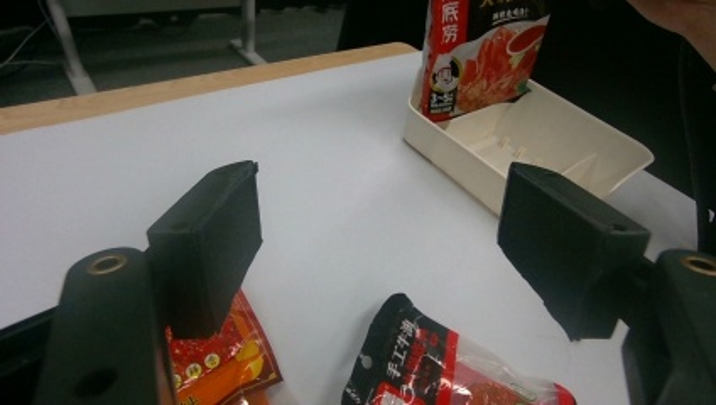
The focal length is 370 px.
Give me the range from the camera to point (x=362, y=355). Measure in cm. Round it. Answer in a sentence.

Looking through the camera, point (x=362, y=355) is about 24 centimetres away.

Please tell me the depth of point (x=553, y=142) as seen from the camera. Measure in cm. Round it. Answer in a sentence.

Point (x=553, y=142) is at a depth of 44 centimetres.

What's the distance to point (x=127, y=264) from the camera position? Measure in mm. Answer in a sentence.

The estimated depth of point (x=127, y=264) from the camera is 68 millimetres.

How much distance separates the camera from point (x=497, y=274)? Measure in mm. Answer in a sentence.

From the lens, point (x=497, y=274) is about 339 millimetres away.

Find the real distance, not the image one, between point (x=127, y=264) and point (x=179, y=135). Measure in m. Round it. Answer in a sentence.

The distance from point (x=127, y=264) to point (x=179, y=135) is 0.35 metres.

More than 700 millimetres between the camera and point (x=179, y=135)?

no

